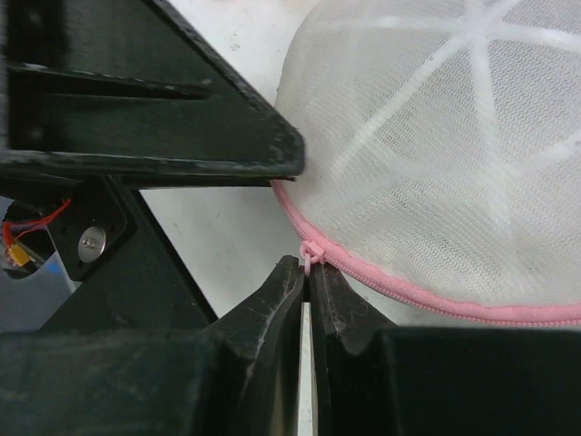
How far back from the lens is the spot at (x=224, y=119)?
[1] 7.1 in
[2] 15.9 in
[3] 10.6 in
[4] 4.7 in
[4]
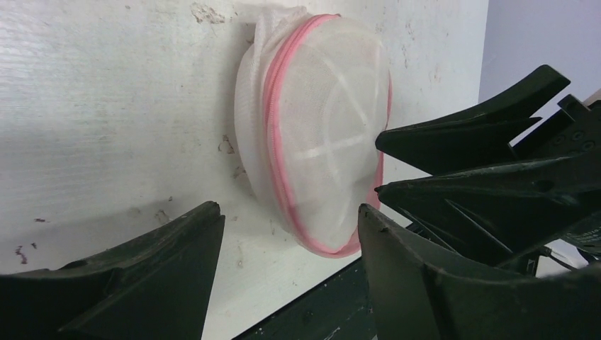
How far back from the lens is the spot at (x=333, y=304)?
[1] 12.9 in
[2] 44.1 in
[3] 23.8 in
[1]
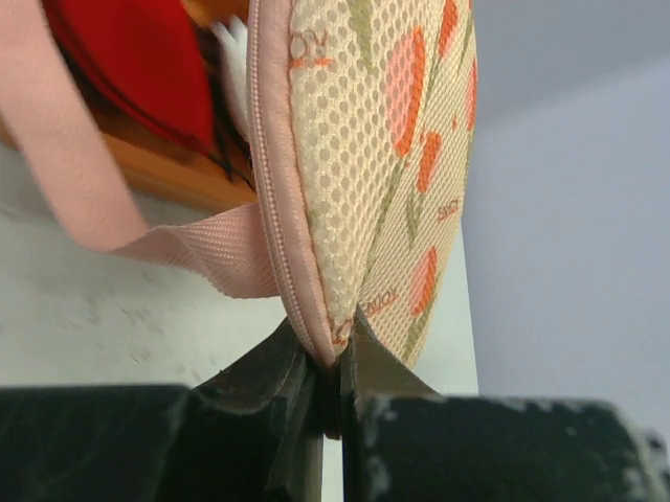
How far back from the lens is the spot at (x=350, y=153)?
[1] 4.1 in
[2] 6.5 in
[1]
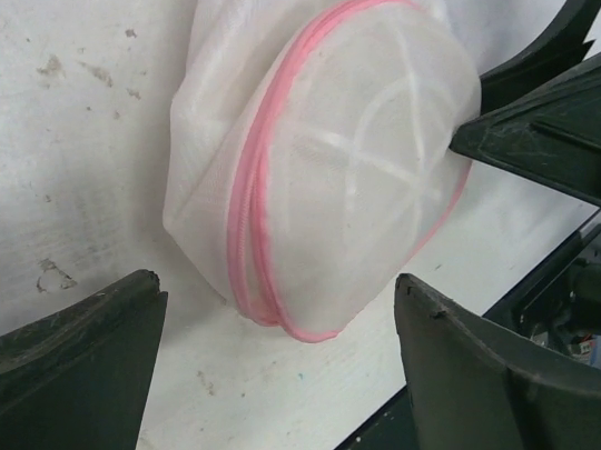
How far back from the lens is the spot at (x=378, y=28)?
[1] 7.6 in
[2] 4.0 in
[1]
